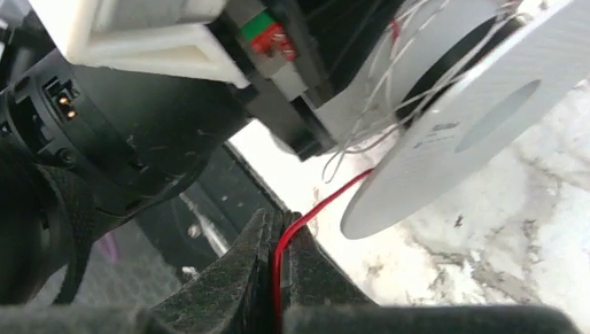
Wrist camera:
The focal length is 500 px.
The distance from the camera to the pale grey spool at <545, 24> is 16.5 cm.
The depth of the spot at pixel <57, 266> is 13.3 cm.
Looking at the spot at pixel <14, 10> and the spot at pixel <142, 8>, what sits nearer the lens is the spot at pixel <142, 8>.
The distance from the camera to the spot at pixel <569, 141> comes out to 32.6 cm.
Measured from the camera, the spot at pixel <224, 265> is 10.0 cm away.
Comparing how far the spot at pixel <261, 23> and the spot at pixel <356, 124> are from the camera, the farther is the spot at pixel <356, 124>.
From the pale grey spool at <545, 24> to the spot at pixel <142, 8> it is 14.1 cm.
